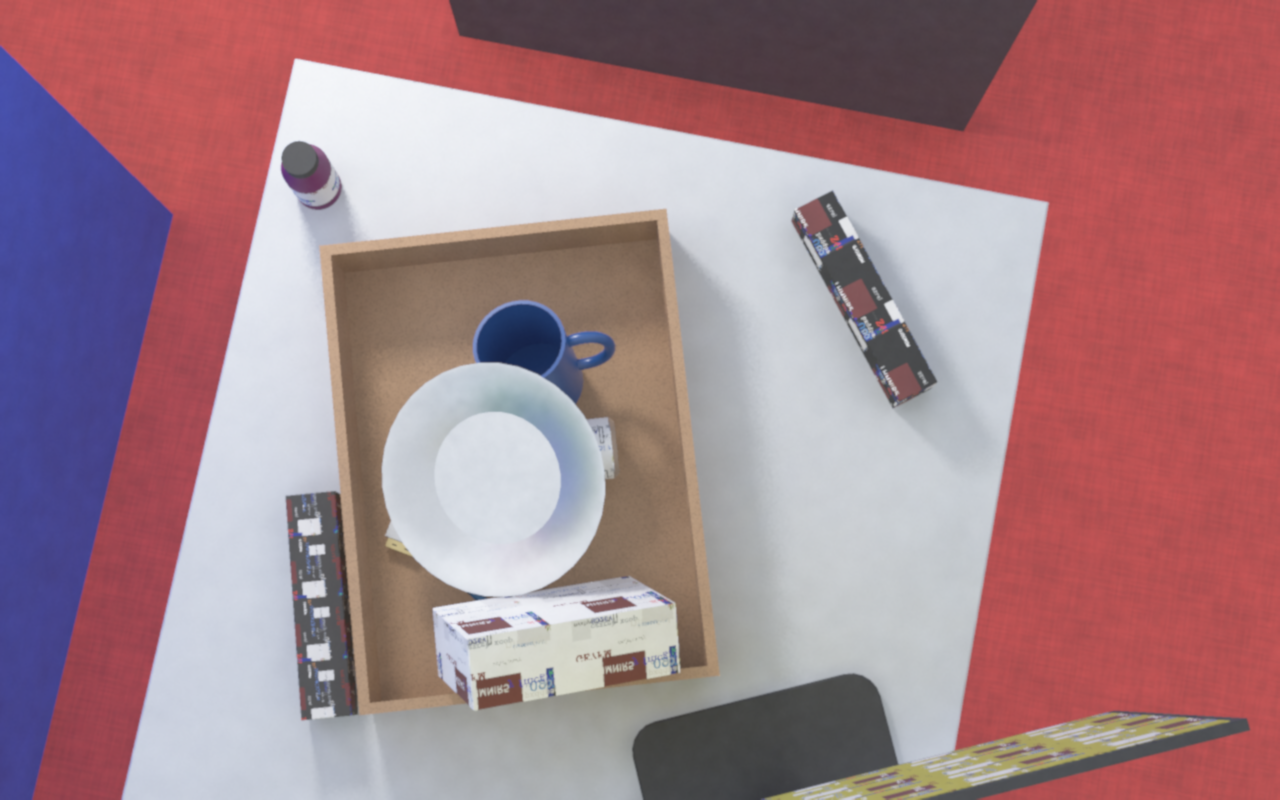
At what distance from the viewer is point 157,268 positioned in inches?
102.56

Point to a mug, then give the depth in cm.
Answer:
(538, 345), 168.4 cm

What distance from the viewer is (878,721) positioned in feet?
5.36

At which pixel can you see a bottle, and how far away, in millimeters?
(310, 175), 1630 millimeters

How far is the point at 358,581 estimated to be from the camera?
1588mm

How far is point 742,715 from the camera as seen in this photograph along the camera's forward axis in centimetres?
163.4

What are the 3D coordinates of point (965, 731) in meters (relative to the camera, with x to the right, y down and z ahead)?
(0.431, 0.439, 2.519)

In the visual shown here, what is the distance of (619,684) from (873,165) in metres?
1.25

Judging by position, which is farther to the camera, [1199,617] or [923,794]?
[1199,617]

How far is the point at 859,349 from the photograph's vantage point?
1.69 m

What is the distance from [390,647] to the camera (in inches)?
65.03

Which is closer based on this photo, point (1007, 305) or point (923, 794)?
point (923, 794)

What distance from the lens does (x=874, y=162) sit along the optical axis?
103.69 inches

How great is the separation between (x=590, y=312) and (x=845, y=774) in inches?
18.12

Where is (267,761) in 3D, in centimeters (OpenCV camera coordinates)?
(-32.2, 31.2, 164.1)

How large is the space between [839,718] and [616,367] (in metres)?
0.36

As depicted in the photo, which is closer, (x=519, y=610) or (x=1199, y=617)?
(x=519, y=610)

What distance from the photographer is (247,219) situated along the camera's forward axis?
2627 millimetres

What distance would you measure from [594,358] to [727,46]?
95.5cm
